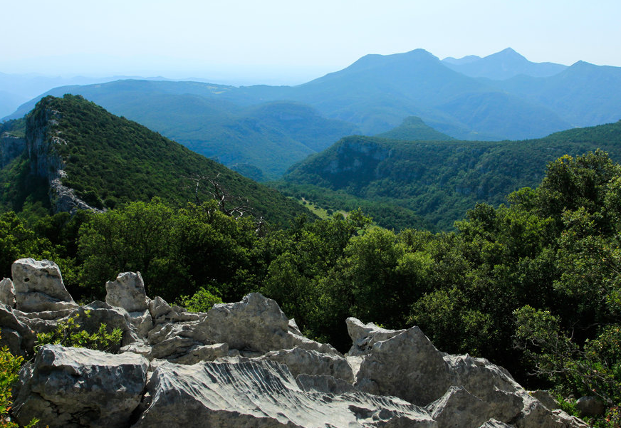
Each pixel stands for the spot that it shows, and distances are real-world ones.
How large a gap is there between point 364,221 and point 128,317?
108ft

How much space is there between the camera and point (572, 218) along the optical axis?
24.3 metres

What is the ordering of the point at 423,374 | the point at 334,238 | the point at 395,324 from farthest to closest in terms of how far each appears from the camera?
the point at 334,238
the point at 395,324
the point at 423,374

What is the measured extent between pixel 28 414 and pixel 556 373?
20.9 meters

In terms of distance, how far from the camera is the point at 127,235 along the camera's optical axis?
3639 cm

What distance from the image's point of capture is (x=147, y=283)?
34001mm

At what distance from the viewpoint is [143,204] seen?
41.9 meters

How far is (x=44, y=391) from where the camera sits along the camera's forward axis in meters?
8.46

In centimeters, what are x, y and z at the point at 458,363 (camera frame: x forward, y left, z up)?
(1479, -540, -549)

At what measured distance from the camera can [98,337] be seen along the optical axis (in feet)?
41.7

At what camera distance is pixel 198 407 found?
29.2 ft

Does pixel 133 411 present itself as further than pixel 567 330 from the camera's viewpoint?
No

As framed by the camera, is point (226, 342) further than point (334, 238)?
No

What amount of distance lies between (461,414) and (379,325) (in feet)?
56.6

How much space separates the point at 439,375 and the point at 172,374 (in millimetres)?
9648

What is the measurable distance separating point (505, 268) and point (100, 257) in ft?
104

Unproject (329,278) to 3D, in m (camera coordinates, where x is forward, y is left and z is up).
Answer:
(35.14, -1.61, -5.67)

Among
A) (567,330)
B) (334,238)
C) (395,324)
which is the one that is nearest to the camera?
(567,330)

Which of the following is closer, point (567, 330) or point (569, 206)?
point (567, 330)

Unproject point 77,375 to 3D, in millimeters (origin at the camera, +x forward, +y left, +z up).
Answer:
(8855, 5364, -3734)

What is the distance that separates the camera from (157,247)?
36.2 metres

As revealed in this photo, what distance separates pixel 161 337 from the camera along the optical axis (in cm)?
1675

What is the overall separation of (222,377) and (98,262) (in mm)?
27784
